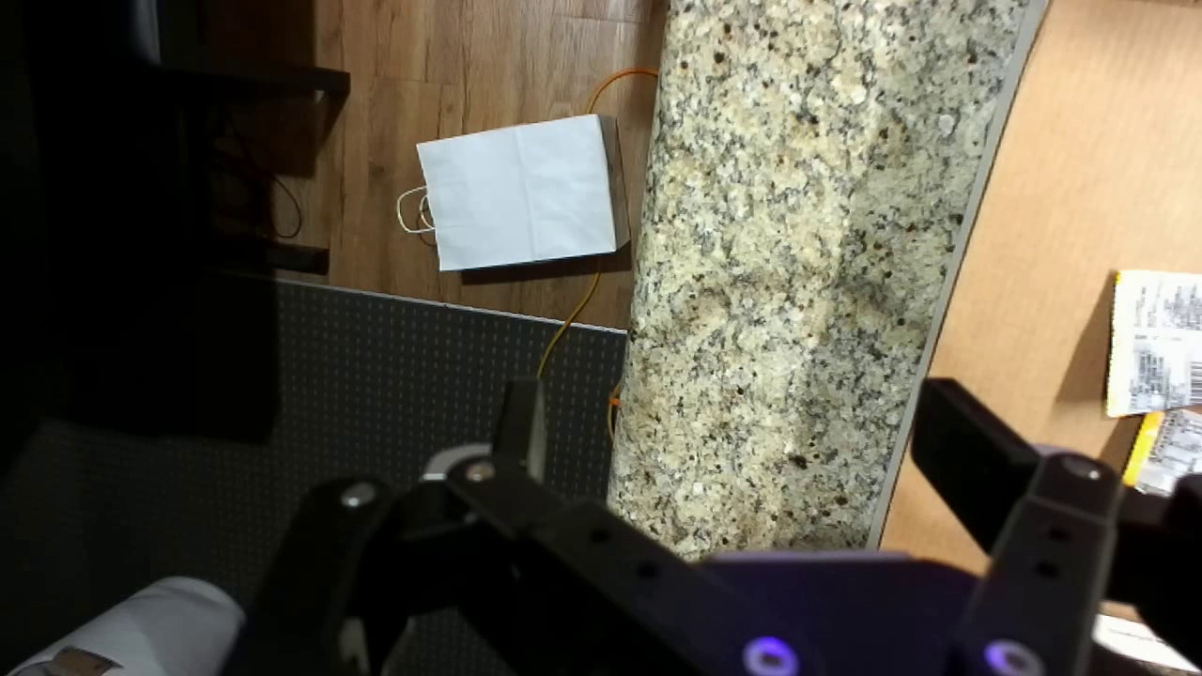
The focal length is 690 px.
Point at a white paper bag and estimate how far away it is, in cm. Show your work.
Position in the image: (527, 192)
Edges: (515, 127), (533, 261)
Size in the image = sqrt((533 - 515)**2 + (261 - 127)**2) = 135 px
Actual size ~ 22.8 cm
Depth = focal length * actual size / size in the image = 690 * 22.8 / 135 = 116.5 cm
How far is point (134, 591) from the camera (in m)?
1.722
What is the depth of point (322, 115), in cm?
131.5
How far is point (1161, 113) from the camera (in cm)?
39.5
